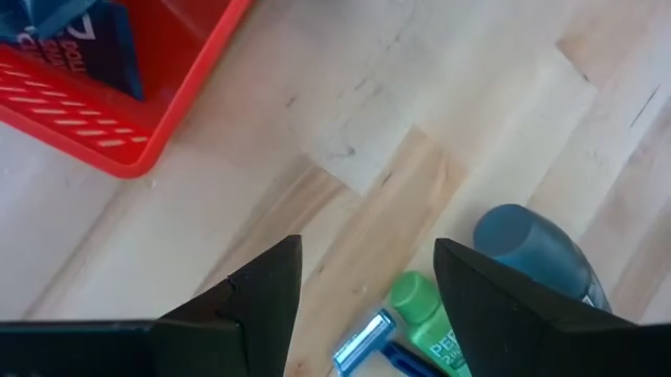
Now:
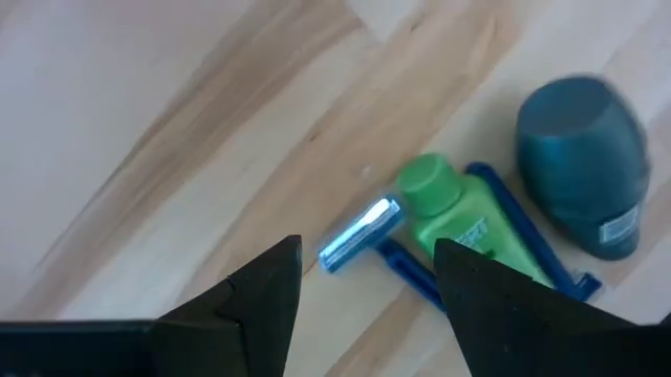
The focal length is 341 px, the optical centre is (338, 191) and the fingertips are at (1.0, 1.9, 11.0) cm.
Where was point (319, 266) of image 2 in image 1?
[335, 371]
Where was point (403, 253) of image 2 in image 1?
[402, 353]
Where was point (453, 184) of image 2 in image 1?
[431, 296]
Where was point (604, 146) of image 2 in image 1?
[540, 253]
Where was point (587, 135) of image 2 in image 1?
[525, 247]
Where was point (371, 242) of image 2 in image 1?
[376, 346]
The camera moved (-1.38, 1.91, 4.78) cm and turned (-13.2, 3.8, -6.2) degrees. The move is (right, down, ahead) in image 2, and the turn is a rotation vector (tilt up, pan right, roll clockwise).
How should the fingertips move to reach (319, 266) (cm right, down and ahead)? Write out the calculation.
Match in image 1: (335, 371)
Lens distortion: small
With the camera's turn undone = (335, 371) rotated by (13.2, -3.8, 6.2) degrees = (300, 278)
Disparity in x = 300 - 319 = -19 px
Pixels from centre = 300 - 338 = -38 px
Depth = (focal length * move right - pixels from centre * move ahead) / disparity = (341 * (-1.38) - (-38) * 4.78) / (-19) = (-470.58 - (-181.64)) / (-19) = -288.94 / (-19) = 15.2 cm
Right of the camera = (x - centre x) * depth / focal length = (319 - 338) * 15.2 / 341 = -0.8 cm
Down from the camera = (y - centre y) * depth / focal length = (266 - 191) * 15.2 / 341 = 3.3 cm
From the fingertips = (right, down, depth) - fingertips = (-0.8, 3.3, 15.2) - (1.0, 1.9, 11.0) = (-1.8, 1.4, 4.2) cm
If I closed now, would that point be between the fingertips? no
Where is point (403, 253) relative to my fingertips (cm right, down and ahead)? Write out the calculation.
Match in image 1: (402, 353)
Lens distortion: small
With the camera's turn undone = (402, 353) rotated by (13.2, -3.8, 6.2) degrees = (363, 268)
Disparity in x = 363 - 403 = -40 px
Pixels from centre = 363 - 338 = 25 px
Depth = (focal length * move right - pixels from centre * move ahead) / disparity = (341 * (-1.38) - 25 * 4.78) / (-40) = (-470.58 - 119.5) / (-40) = -590.08 / (-40) = 14.8 cm
Right of the camera = (x - centre x) * depth / focal length = (403 - 338) * 14.8 / 341 = 2.8 cm
Down from the camera = (y - centre y) * depth / focal length = (253 - 191) * 14.8 / 341 = 2.7 cm
From the fingertips = (right, down, depth) - fingertips = (2.8, 2.7, 14.8) - (1.0, 1.9, 11.0) = (1.8, 0.8, 3.8) cm
If I closed now, would that point be between the fingertips? no
